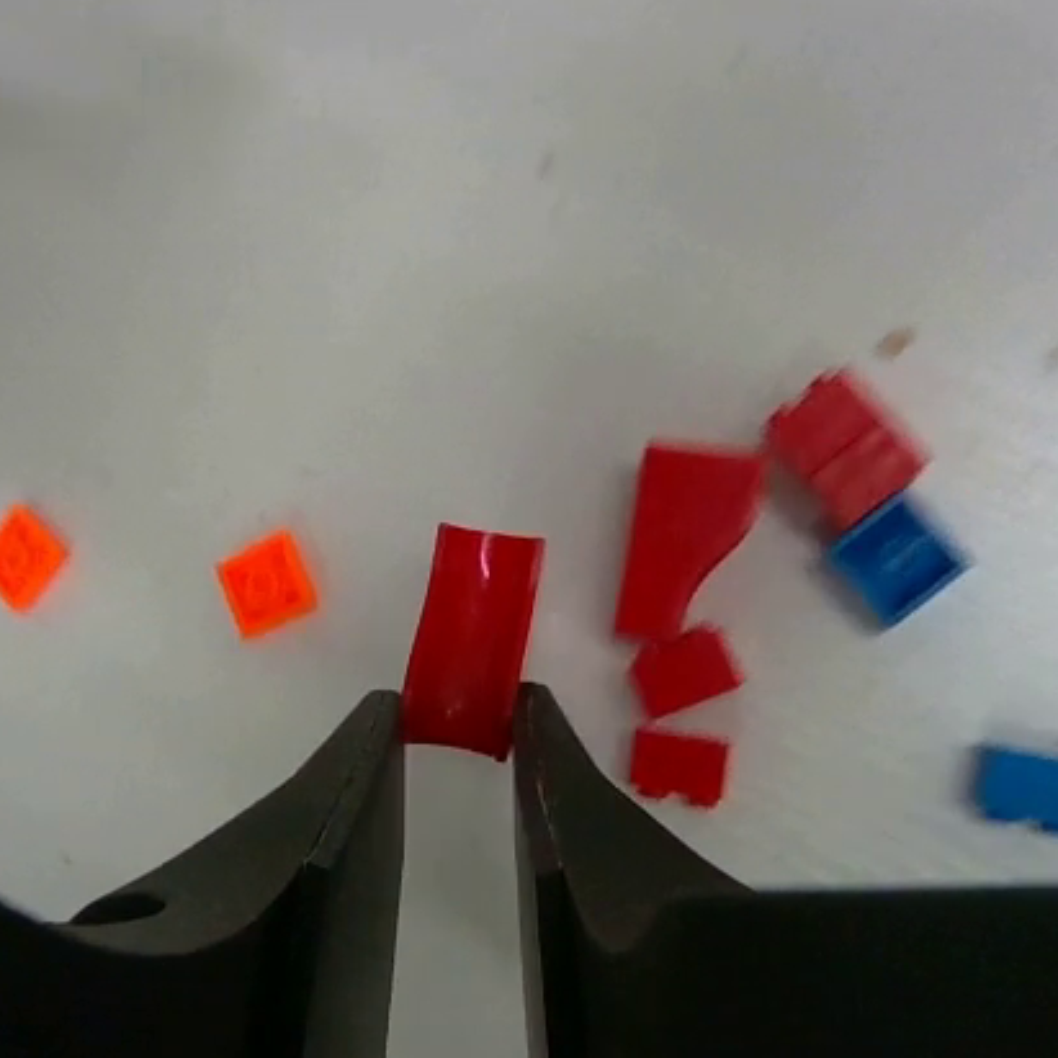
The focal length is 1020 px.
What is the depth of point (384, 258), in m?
0.197
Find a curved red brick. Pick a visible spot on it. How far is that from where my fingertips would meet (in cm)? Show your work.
Where the fingertips would meet: at (461, 710), depth: about 14.9 cm
Curved red brick: at (474, 629), depth: about 15.0 cm
Ahead = object depth - fingertip depth = 15.0 - 14.9 = 0.1 cm
Right of the fingertips: about 0.2 cm
Down from the fingertips: about -1.2 cm
Distance = sqrt(ahead^2 + right^2 + down^2) = sqrt(0.1^2 + 0.2^2 + (-1.2)^2) = 1.2 cm
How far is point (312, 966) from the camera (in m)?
0.089
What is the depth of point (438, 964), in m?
0.183
